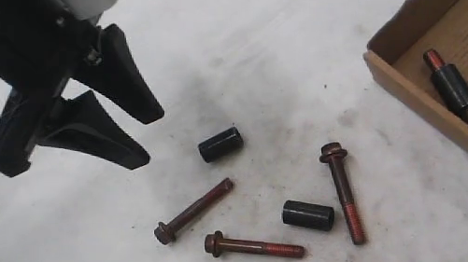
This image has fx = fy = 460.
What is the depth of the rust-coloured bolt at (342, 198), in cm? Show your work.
Real size ≈ 6.8 cm
Edges: (330, 143), (351, 237)
Size in the image = √((351 - 330)² + (237 - 143)²) = 96 px
Distance = focal length × real size / size in the image = 460 × 6.8 / 96 = 32.6 cm
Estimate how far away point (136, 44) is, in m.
0.450
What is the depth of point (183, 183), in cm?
38.1
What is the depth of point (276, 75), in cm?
37.8
